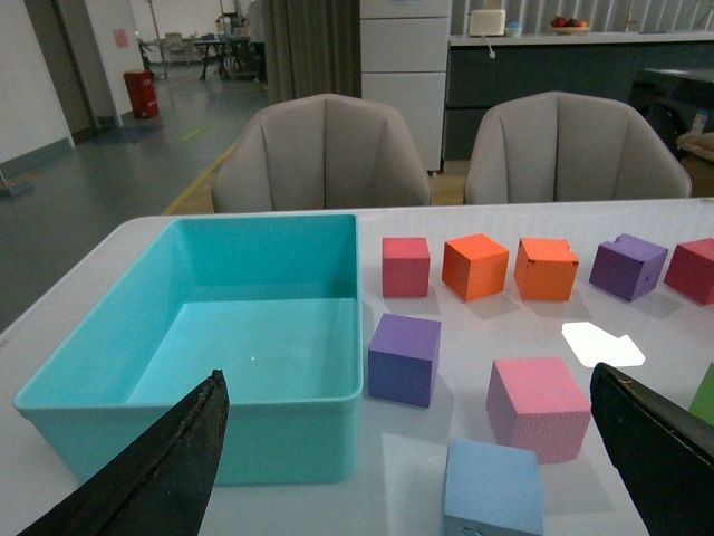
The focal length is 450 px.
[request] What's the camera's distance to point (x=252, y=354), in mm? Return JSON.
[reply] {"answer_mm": 492}
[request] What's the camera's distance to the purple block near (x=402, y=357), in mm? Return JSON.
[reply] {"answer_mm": 391}
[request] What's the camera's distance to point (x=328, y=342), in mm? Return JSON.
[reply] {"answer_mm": 506}
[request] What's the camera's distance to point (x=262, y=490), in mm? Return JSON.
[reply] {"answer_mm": 351}
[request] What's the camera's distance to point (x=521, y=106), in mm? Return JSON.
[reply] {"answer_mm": 1022}
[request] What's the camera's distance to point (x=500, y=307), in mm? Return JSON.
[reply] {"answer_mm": 563}
